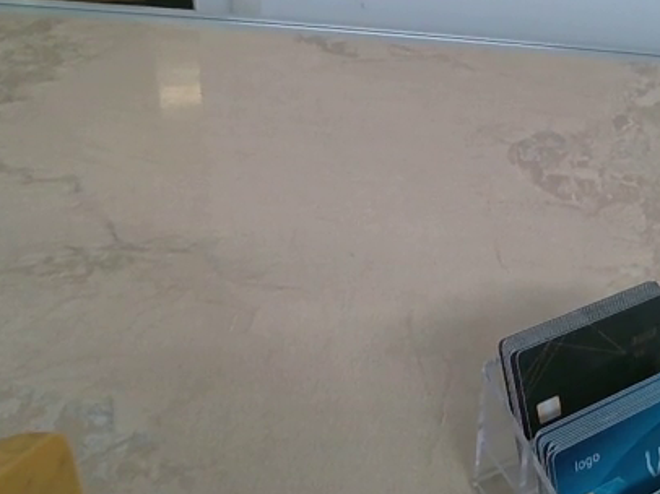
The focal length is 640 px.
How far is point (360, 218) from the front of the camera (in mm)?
391

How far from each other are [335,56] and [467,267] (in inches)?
9.29

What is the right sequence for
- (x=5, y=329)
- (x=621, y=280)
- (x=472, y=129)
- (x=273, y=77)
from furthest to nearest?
1. (x=273, y=77)
2. (x=472, y=129)
3. (x=621, y=280)
4. (x=5, y=329)

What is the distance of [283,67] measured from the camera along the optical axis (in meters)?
0.499

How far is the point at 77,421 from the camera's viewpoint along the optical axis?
0.965ft

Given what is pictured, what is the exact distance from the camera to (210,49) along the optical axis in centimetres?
50.9

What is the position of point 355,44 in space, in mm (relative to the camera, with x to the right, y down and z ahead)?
(22, -171, 529)

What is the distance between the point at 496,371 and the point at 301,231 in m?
0.164

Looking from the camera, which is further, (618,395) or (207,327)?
(207,327)

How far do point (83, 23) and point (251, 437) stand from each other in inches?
15.36

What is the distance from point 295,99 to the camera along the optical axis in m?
0.469

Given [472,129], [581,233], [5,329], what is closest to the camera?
[5,329]

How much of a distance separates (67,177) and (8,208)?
3.8 cm

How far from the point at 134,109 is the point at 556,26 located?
43.2 centimetres

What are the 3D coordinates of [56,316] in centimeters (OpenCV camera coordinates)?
(-13.8, 3.5, 33.2)

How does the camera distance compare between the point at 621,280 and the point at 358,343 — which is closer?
the point at 358,343

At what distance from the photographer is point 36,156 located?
1.351 feet

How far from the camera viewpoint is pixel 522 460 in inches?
9.38

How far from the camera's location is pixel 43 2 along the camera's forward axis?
21.44 inches

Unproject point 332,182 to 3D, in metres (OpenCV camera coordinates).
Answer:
(0.002, -0.042, 0.411)

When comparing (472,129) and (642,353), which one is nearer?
(642,353)

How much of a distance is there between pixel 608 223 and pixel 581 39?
32.2cm

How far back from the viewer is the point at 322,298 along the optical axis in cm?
34.8
